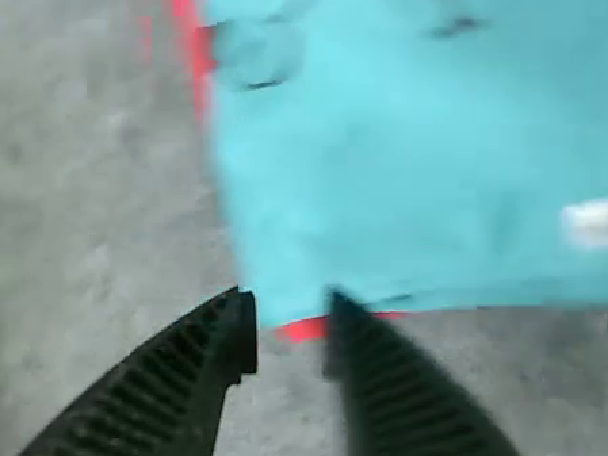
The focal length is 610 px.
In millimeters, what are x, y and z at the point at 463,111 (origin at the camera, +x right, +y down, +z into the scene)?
(53, -38, 203)

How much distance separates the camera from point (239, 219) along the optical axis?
0.733ft

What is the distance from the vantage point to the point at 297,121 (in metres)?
0.21

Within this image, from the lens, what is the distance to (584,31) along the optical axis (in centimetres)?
19.1

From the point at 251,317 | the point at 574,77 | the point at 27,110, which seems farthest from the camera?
the point at 27,110

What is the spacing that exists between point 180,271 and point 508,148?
0.14 m

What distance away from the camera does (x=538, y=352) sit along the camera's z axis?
266 millimetres

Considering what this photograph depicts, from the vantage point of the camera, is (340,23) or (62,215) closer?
(340,23)

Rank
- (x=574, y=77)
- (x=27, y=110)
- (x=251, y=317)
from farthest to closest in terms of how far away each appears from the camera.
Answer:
(x=27, y=110)
(x=574, y=77)
(x=251, y=317)

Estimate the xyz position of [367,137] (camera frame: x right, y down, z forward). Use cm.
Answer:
(2.2, -3.1, 21.1)

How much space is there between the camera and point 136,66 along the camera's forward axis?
0.24m

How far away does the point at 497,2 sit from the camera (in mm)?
194

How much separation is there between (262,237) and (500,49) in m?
0.10

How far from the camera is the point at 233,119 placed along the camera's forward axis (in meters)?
0.22

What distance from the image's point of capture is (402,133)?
209 millimetres

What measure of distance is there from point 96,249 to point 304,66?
0.12m

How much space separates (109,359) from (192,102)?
0.393 ft

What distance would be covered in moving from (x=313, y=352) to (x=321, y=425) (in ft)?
0.12

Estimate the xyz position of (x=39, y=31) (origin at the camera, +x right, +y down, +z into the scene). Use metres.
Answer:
(-0.103, -0.077, 0.240)

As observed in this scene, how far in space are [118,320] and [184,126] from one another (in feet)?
0.29

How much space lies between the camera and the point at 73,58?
0.24m

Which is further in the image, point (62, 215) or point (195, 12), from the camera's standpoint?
point (62, 215)
